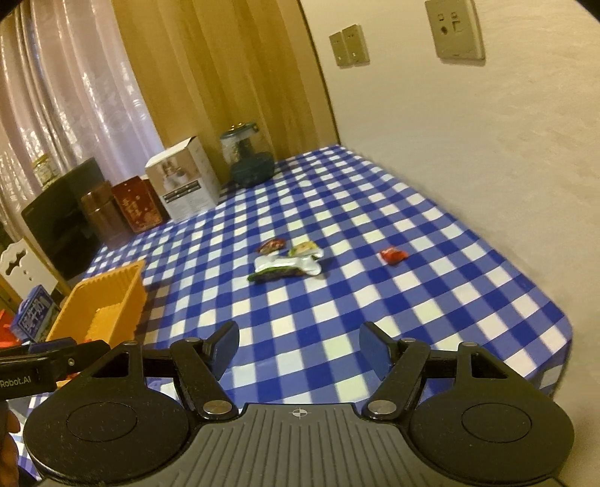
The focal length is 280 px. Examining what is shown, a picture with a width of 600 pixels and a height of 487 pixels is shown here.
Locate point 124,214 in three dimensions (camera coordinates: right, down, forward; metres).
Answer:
(-0.510, -0.130, 0.700)

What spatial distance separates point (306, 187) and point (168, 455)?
0.633 metres

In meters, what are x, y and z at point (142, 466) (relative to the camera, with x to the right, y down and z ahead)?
(-0.028, 0.038, 0.034)

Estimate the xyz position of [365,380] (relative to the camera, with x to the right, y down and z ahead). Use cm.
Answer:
(6.6, 12.0, 25.3)

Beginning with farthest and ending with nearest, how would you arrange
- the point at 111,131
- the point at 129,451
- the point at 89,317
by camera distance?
the point at 111,131 → the point at 89,317 → the point at 129,451

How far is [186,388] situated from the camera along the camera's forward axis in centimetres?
6.5

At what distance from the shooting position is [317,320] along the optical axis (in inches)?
13.15

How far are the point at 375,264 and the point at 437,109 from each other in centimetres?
25.3

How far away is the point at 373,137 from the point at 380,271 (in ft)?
1.274

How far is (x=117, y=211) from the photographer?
0.696 m

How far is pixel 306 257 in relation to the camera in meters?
0.405

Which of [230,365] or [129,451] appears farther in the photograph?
[230,365]

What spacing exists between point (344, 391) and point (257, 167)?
0.609m

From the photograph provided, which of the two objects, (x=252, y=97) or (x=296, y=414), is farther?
(x=252, y=97)

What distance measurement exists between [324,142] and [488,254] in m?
0.650

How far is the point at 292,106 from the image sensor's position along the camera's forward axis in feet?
2.444

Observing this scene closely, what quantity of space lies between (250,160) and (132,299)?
0.464m

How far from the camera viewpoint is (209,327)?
1.236 feet

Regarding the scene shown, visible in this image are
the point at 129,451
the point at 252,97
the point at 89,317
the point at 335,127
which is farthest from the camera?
the point at 335,127

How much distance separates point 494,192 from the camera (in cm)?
29.4

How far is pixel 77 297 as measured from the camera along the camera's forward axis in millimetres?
457

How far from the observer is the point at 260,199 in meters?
0.662

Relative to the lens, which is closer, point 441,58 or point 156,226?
point 441,58
